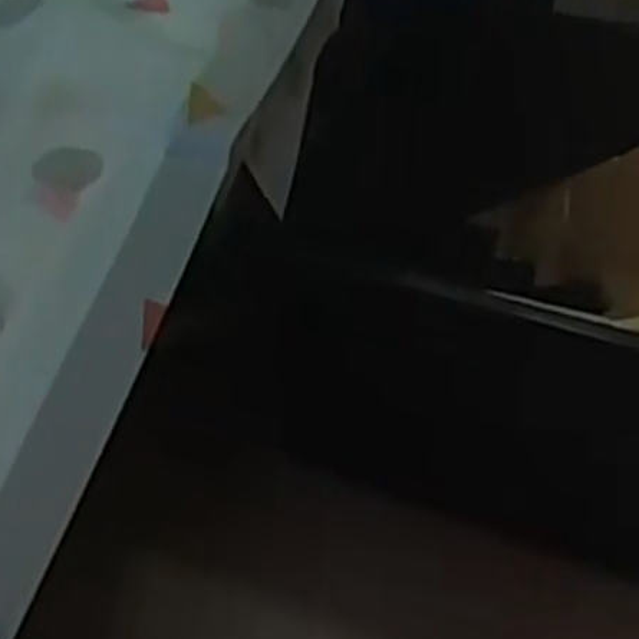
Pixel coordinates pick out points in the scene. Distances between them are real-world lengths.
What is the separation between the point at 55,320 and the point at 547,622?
643 mm

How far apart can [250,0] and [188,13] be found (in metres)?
0.04

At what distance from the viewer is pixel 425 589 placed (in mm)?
988

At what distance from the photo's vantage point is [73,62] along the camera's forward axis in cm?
59.5

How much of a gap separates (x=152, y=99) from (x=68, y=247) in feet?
0.34

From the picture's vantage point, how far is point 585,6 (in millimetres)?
1224

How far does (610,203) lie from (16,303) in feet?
2.44

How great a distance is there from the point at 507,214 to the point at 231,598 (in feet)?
1.55

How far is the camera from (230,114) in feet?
1.88

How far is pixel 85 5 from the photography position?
640 millimetres

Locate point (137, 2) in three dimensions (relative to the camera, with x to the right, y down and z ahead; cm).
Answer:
(-10.3, -18.0, 63.9)

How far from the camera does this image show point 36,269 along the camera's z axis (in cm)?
49.7

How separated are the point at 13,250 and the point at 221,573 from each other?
0.53m

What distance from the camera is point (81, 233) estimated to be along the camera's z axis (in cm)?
51.5

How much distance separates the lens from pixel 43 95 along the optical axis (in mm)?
581

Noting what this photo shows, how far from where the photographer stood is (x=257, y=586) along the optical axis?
0.98 m

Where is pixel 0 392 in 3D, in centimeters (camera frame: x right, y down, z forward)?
(-12.0, 2.7, 44.6)

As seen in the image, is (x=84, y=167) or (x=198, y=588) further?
(x=198, y=588)

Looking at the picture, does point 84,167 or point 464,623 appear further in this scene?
point 464,623

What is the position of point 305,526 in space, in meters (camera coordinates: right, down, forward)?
(-0.011, 0.172, 0.972)
